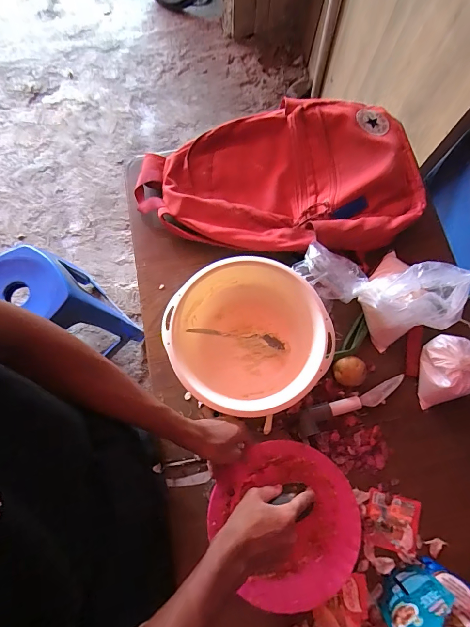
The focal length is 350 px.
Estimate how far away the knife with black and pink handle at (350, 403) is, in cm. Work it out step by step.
Opposite edges: (307, 413), (404, 377)
True span ~ 17.0 cm
Span in the image = sqrt((404 - 307)**2 + (413 - 377)**2) = 103 px
Distance from the camera = focal length * true span / span in the image = 350 * 17.0 / 103 = 57.8 cm
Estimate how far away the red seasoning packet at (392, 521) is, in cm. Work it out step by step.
Opposite edges: (395, 495), (395, 553)
True span ~ 9.2 cm
Span in the image = 553 - 495 = 58 px
Distance from the camera = focal length * true span / span in the image = 350 * 9.2 / 58 = 55.5 cm
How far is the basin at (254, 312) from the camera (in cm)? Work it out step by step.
Opposite edges: (161, 337), (335, 337)
True span ~ 28.9 cm
Span in the image = 335 - 161 = 174 px
Distance from the camera = focal length * true span / span in the image = 350 * 28.9 / 174 = 58.1 cm
